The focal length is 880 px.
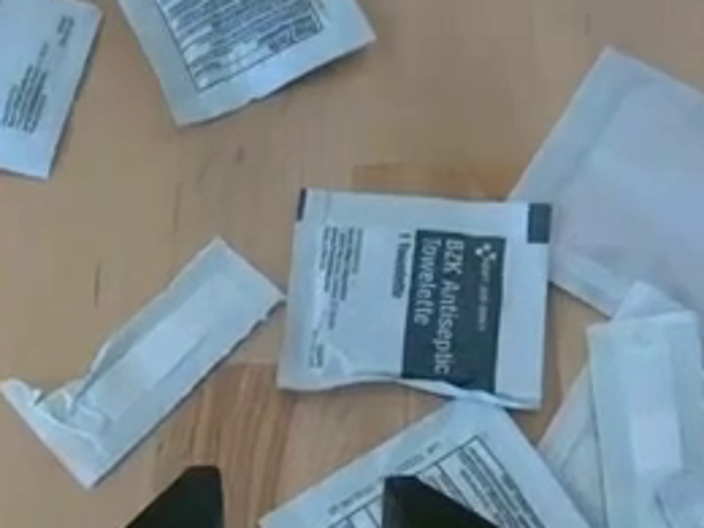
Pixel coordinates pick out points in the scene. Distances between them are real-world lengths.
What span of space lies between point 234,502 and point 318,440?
0.073ft

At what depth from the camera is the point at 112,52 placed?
0.219 metres

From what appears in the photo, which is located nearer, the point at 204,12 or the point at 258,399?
the point at 258,399

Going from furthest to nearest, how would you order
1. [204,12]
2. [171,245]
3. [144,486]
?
[204,12] > [171,245] > [144,486]

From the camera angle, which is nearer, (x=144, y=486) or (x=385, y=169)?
(x=144, y=486)

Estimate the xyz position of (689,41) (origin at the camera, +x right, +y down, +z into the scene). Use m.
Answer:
(0.078, -0.051, 0.225)

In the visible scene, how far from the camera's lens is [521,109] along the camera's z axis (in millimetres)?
217

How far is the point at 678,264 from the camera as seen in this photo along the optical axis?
0.204m

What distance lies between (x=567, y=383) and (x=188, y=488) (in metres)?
0.115

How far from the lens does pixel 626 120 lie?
21.7cm

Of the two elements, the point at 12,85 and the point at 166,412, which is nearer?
the point at 166,412

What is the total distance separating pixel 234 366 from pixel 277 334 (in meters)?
0.012

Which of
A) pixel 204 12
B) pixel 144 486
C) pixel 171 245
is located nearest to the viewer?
pixel 144 486

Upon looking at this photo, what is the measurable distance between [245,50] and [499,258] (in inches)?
3.13

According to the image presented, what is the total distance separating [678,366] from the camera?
7.60 inches

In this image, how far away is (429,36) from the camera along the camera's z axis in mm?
224

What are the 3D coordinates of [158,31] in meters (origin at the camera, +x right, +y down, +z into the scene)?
(-0.049, -0.058, 0.220)

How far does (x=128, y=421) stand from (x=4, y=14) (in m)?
0.111

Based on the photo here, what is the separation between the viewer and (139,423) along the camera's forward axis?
18.5cm

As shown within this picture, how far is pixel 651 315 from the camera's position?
19.8 centimetres

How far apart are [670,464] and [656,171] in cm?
6.7

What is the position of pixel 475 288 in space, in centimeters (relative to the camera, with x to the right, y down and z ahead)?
(2.6, 0.6, 19.8)

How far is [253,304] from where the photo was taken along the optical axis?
196 millimetres
